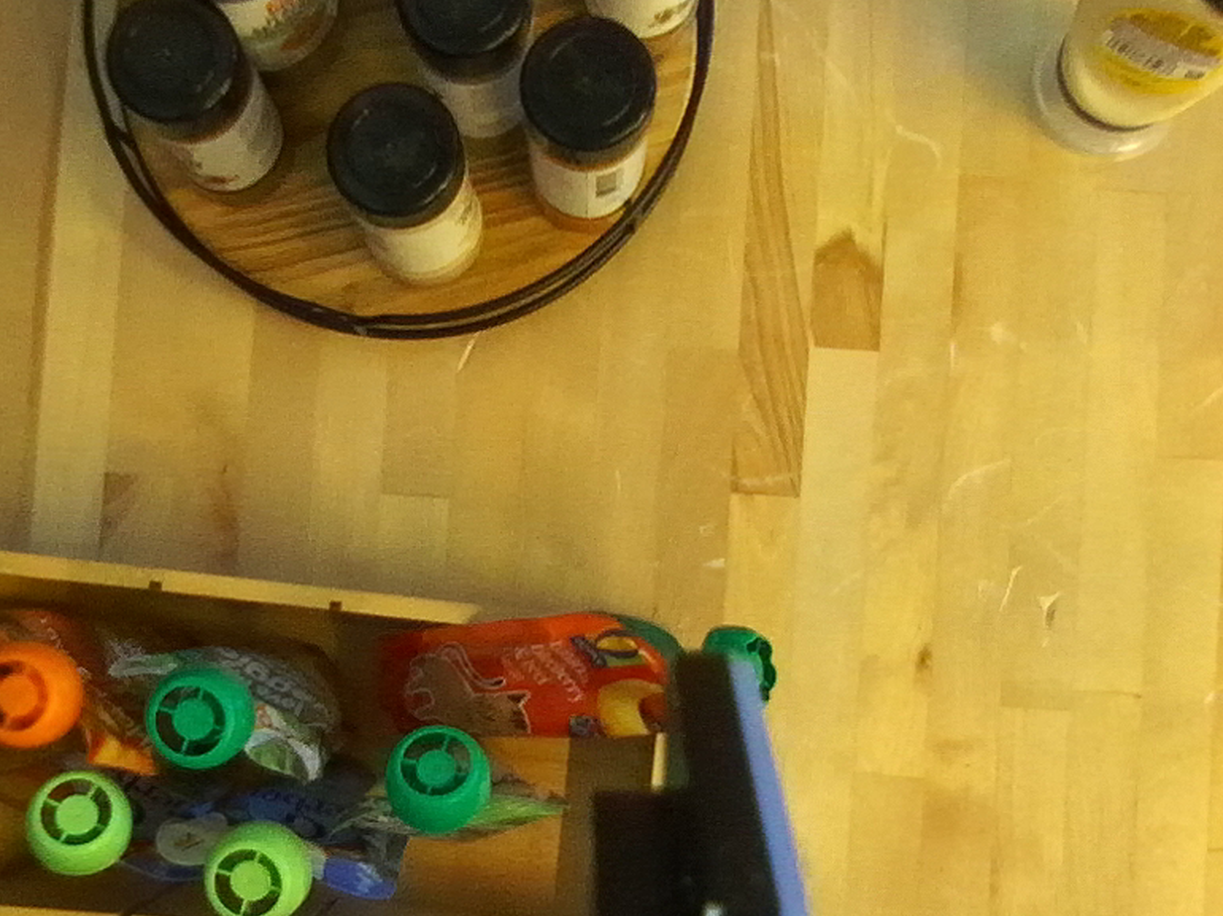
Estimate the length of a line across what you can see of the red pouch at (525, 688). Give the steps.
True span ≈ 4.3 cm
Edge pixels: (521, 619), (528, 735)
Span in pixels = √((528 - 521)² + (735 - 619)²) = 116 px
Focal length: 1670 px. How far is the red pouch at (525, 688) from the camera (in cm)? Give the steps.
Depth = focal length · true span / span in pixels = 1670 · 4.3 / 116 = 61.9 cm
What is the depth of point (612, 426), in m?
0.673
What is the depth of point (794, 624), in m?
0.669
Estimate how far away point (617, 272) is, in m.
0.675
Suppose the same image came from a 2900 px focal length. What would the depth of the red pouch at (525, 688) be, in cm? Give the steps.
Depth = focal length · true span / span in pixels = 2900 · 4.3 / 116 = 107.5 cm
